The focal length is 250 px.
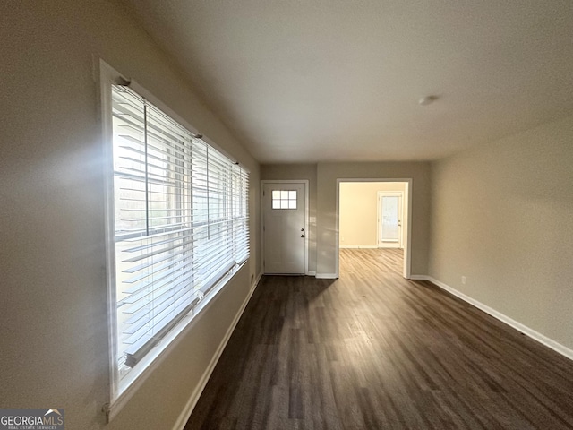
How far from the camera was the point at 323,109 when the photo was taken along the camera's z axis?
2168 mm

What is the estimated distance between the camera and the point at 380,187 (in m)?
8.47

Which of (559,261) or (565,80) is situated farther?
(559,261)

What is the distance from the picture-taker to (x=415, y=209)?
15.5 ft

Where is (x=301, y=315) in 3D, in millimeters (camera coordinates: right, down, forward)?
(193, 1319, 3211)

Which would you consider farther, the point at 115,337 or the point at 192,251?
the point at 192,251

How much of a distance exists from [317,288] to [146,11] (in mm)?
4047

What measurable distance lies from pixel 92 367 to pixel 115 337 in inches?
4.7

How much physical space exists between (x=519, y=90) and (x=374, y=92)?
106 centimetres

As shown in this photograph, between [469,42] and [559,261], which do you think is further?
[559,261]

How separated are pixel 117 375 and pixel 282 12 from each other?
1.73 metres

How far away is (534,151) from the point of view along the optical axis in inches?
104

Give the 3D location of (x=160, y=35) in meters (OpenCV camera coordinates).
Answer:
(-0.65, -0.93, 1.27)

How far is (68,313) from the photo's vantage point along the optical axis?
0.80 meters

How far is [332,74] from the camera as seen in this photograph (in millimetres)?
1611

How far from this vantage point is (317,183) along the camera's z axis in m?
4.84

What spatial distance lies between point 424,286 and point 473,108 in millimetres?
3282

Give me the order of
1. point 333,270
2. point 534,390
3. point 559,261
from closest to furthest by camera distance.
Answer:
point 534,390 → point 559,261 → point 333,270

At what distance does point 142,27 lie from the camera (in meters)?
1.21

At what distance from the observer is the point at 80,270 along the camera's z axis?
851 mm

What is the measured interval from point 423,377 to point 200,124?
2.76 meters

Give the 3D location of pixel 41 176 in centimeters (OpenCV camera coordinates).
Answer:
(-72, -11, 72)

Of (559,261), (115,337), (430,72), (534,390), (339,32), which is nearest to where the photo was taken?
(115,337)
